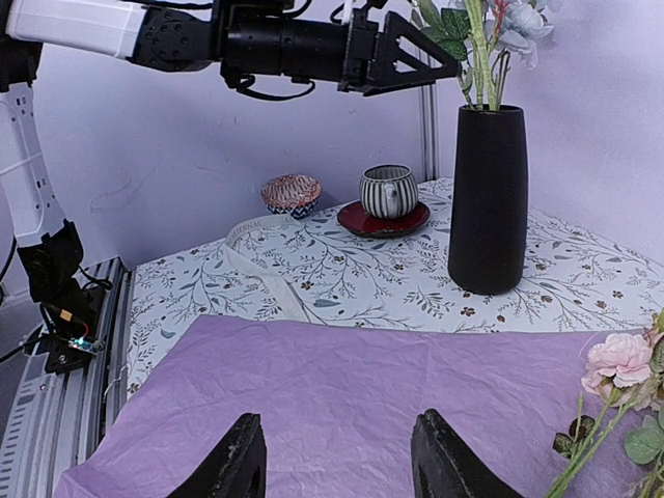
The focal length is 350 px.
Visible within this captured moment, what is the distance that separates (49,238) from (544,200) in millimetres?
778

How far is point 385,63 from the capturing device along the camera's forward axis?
0.251 metres

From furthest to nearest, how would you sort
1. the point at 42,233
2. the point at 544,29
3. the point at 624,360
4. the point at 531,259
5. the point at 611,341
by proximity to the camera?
the point at 531,259 > the point at 42,233 > the point at 544,29 > the point at 611,341 > the point at 624,360

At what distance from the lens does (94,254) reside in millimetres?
594

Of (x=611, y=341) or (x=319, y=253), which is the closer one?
(x=611, y=341)

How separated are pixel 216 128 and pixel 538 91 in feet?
1.933

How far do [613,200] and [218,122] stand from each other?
2.303 feet

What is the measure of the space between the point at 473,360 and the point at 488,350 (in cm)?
2.1

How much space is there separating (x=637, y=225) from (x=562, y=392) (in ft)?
1.139

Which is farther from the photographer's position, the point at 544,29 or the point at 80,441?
the point at 544,29

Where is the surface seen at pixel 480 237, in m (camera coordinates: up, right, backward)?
(0.011, 0.161, -0.364)

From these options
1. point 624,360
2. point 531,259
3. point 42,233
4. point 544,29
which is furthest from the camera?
point 531,259

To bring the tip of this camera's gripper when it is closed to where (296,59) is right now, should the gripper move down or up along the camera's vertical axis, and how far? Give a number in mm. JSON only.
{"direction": "up", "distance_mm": 211}

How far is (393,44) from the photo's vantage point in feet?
0.808

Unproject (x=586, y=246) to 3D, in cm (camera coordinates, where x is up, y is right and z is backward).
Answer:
(0.1, 39.7, -45.6)

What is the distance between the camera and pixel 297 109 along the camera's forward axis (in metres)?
0.662

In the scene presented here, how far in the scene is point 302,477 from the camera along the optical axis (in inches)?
8.81

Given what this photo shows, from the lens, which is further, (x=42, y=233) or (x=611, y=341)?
(x=42, y=233)

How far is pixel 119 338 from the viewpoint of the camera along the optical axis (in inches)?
15.35

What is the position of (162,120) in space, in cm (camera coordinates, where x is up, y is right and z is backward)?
(22.9, -31.1, -56.4)

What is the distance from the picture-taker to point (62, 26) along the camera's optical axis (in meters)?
0.229

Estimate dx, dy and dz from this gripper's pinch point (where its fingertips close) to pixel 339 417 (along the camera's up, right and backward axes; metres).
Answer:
(-0.090, 0.004, -0.179)

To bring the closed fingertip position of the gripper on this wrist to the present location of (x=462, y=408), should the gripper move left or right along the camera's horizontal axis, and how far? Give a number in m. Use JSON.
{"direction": "right", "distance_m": 0.107}

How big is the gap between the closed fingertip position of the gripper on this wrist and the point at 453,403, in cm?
21.9

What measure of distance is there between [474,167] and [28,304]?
73.9 centimetres

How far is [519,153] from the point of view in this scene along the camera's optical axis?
32.2 cm

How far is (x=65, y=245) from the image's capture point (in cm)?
36.3
